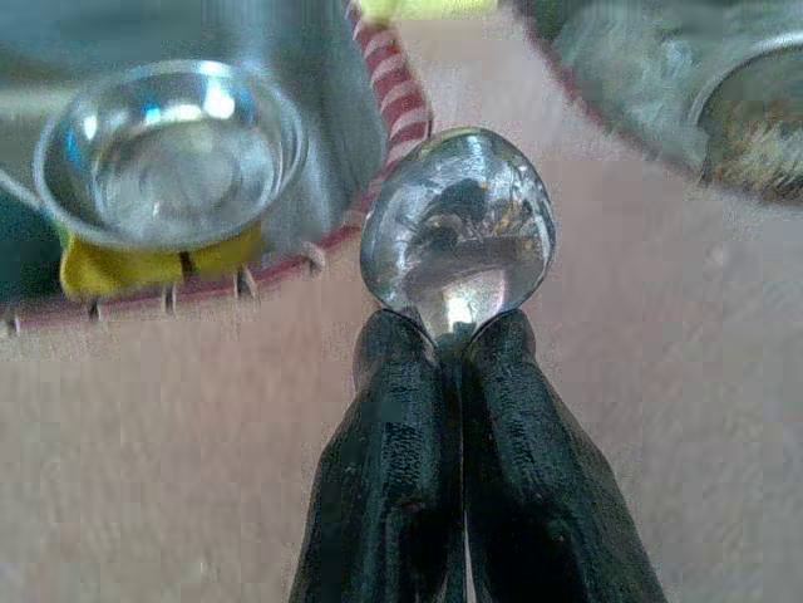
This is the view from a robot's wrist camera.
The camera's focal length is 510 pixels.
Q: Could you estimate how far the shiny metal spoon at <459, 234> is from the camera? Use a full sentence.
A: The estimated depth of the shiny metal spoon at <459, 234> from the camera is 10.0cm.
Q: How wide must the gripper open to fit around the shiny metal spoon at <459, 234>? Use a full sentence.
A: To grasp the shiny metal spoon at <459, 234>, the gripper must open about 3.9cm.
